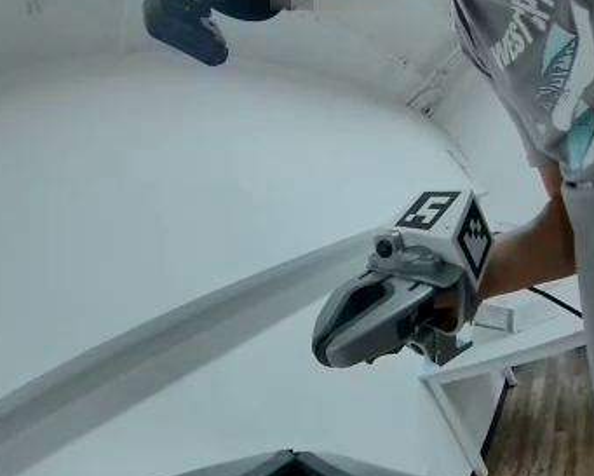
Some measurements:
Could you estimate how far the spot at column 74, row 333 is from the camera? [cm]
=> 44.5 centimetres
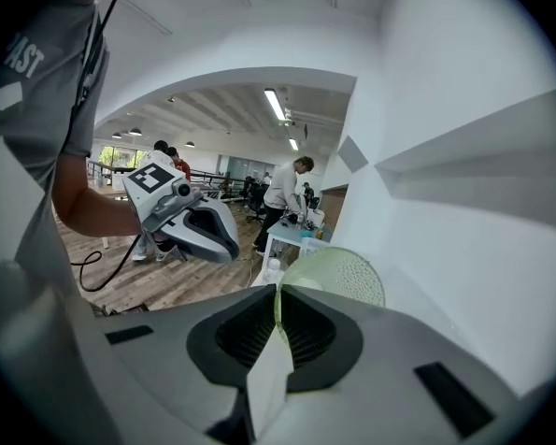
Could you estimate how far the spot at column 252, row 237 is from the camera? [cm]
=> 307.5 centimetres
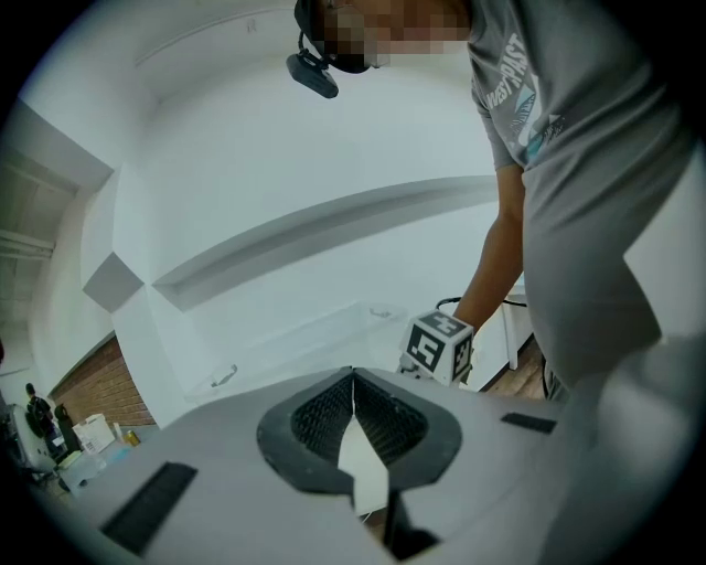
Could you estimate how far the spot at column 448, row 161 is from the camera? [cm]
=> 68.1 centimetres
